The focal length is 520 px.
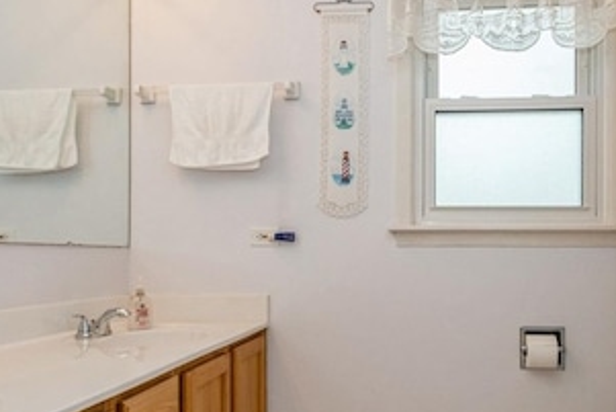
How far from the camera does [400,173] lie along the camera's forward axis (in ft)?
6.24

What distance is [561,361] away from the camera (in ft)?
5.65

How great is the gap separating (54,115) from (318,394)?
4.35 ft

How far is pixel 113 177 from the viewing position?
2.03 m

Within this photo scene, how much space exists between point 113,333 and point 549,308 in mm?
1546

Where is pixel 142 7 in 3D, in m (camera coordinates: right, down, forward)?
(-0.63, -0.76, 2.17)

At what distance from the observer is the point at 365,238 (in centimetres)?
191

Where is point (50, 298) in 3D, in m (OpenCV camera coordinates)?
(-0.80, 0.30, 1.68)

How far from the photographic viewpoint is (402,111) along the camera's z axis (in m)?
1.93

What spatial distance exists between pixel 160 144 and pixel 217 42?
0.45m

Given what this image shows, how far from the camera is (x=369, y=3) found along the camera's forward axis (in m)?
1.98

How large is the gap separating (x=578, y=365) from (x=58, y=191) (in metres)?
1.90

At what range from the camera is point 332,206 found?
1.94 m

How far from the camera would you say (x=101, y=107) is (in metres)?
2.00

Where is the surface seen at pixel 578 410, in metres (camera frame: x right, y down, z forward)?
(0.97, 0.73, 1.70)

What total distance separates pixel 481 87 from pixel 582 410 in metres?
1.24

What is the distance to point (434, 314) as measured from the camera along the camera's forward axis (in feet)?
6.03

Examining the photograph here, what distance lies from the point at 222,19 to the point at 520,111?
46.9 inches
